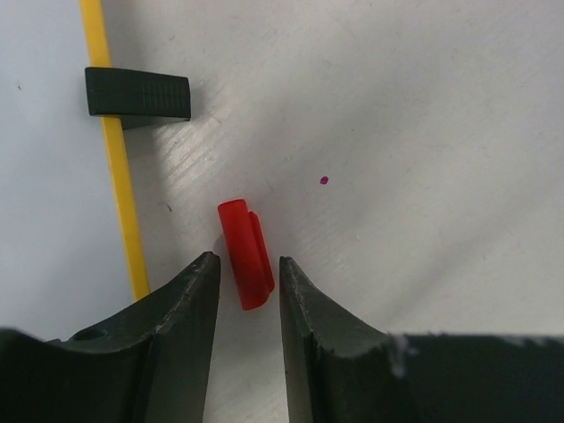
End to end, the red plastic cap spans about 4 cm.
Along the camera's viewing axis, the red plastic cap is 15 cm out.
